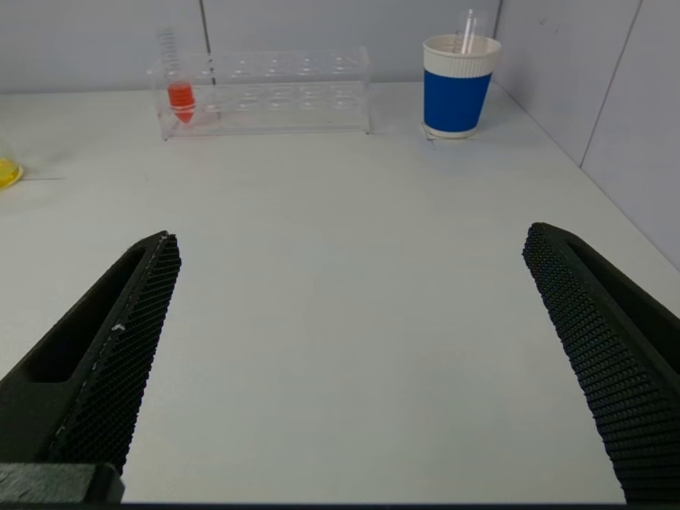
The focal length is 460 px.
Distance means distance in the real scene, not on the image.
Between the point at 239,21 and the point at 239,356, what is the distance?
51.8 cm

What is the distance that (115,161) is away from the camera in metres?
0.473

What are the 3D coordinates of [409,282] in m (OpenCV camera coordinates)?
(0.047, 0.020, 0.323)

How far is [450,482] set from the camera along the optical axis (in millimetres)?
213

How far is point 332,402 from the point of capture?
9.69 inches

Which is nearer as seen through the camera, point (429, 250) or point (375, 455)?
point (375, 455)

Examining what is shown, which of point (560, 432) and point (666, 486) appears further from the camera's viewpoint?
point (560, 432)

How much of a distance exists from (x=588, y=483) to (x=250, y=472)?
6.14 inches

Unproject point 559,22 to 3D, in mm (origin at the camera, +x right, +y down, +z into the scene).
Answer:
(225, -239, 486)

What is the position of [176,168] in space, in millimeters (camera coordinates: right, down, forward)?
(-165, -87, 458)

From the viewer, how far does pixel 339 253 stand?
13.74 inches

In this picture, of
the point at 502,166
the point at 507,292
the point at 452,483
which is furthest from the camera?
the point at 502,166

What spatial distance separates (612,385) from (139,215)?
0.382 meters

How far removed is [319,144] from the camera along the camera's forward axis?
0.501 meters

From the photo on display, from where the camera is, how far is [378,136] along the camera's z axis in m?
0.517

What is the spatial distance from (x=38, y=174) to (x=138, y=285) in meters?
0.445

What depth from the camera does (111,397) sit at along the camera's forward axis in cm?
8.3

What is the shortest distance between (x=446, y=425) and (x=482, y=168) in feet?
0.954

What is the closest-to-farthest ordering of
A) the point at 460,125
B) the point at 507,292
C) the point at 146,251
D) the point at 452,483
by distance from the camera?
1. the point at 146,251
2. the point at 452,483
3. the point at 507,292
4. the point at 460,125

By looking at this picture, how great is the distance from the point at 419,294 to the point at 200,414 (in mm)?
159

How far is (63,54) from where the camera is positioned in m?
0.629

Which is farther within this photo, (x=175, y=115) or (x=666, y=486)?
(x=175, y=115)

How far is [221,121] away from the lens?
528 millimetres
